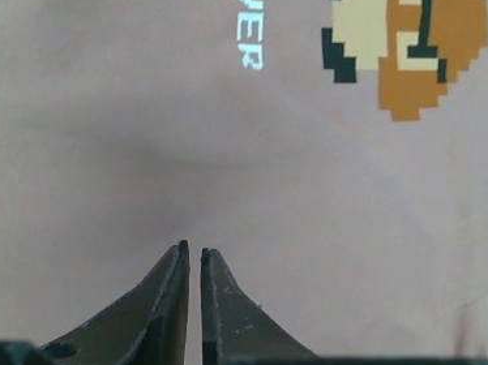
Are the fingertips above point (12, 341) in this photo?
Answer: yes
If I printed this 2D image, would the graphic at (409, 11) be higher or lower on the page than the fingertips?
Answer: higher
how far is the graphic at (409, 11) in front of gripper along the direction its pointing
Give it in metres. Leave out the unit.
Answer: 0.172
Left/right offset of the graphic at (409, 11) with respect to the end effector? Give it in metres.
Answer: 0.109 right
